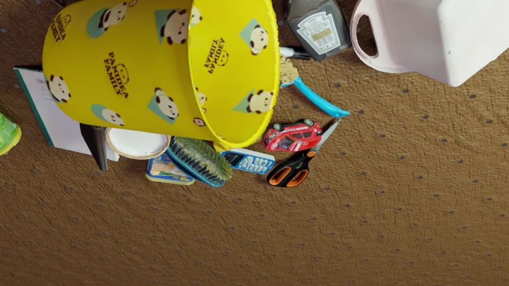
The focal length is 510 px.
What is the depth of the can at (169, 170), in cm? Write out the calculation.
Opposite edges: (145, 174), (195, 180)
Real size: about 9.8 cm
Apparent size = sqrt((195 - 145)^2 + (180 - 174)^2) = 50 px
Distance = focal length * real size / apparent size = 510 * 9.8 / 50 = 100.0 cm
